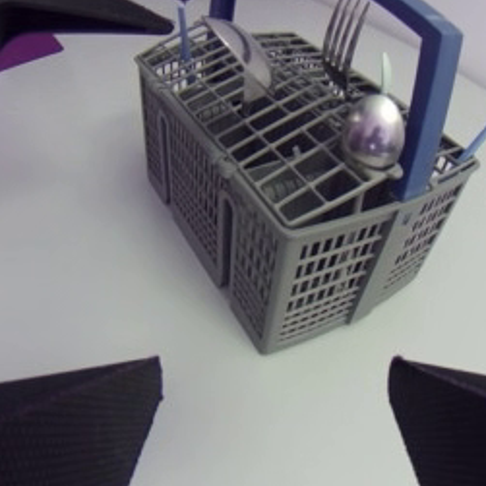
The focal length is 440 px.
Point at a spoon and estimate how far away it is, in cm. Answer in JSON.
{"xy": [374, 122], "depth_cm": 18.5}
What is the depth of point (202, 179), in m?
0.264
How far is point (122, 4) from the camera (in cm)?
14.1
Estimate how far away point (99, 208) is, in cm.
35.5
